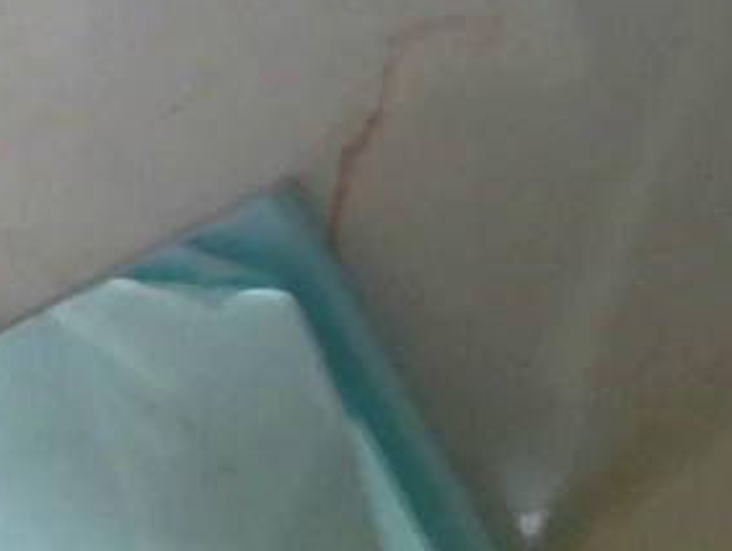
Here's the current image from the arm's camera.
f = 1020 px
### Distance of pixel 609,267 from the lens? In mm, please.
81

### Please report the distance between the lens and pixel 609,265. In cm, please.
8.1

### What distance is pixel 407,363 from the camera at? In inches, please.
3.5

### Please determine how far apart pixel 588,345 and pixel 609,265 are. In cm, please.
0.7

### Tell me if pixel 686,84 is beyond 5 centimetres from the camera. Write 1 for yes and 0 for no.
1

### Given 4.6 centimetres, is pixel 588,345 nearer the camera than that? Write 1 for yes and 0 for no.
0

